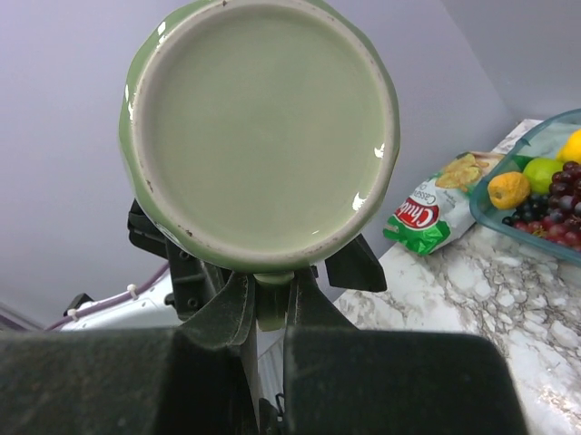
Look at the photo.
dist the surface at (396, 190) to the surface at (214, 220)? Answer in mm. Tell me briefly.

Roughly 758 mm in a straight line.

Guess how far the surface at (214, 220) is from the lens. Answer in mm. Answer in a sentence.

It's roughly 96 mm from the lens.

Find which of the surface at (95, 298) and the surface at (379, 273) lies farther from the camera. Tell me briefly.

The surface at (95, 298), by depth.

